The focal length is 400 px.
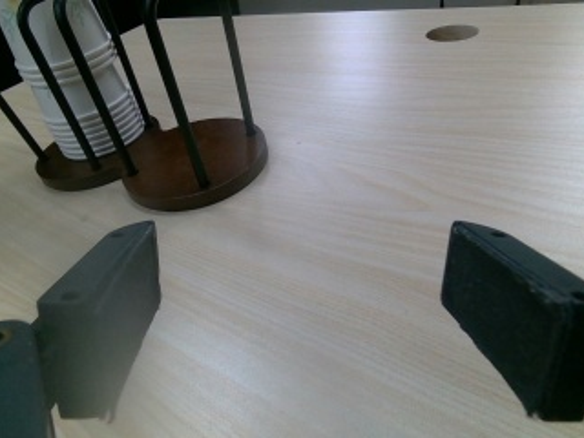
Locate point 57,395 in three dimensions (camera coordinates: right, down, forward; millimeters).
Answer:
(-41, 31, 66)

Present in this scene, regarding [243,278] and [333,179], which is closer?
[243,278]

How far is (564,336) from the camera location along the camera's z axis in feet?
0.22

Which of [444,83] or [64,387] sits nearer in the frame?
[64,387]

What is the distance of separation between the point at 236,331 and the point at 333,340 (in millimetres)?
44

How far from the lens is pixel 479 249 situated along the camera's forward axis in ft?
0.29

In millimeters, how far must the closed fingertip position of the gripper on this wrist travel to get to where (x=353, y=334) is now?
73

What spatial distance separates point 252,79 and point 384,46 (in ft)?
0.46

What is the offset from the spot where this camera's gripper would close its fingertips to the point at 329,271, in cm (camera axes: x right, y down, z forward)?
(1.7, 1.7, 8.4)

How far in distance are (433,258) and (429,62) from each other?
23.9cm

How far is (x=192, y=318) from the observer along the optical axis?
0.613 feet

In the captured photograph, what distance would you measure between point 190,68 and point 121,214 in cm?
27.2

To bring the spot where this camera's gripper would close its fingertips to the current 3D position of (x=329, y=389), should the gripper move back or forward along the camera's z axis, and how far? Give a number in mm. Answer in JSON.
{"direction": "forward", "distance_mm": 39}

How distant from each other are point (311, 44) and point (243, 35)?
0.12 metres

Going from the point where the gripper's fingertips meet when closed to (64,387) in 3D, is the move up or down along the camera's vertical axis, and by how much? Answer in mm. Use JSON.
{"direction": "down", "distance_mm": 21}

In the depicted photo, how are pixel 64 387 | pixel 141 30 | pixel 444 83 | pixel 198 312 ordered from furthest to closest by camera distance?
pixel 141 30 → pixel 444 83 → pixel 198 312 → pixel 64 387

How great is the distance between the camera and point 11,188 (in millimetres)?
312

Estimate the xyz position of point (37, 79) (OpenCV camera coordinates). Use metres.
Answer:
(-0.178, -0.098, 0.264)

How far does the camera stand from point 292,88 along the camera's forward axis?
1.211ft

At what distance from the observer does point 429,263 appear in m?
0.19

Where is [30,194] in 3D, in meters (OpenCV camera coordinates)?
(-0.209, -0.020, 0.301)

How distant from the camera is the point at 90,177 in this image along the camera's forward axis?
287mm

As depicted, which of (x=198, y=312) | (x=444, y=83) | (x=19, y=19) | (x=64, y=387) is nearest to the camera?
(x=64, y=387)

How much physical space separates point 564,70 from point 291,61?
243mm

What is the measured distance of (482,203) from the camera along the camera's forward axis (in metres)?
0.22

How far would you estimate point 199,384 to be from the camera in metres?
0.16

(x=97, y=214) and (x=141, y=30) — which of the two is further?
(x=141, y=30)
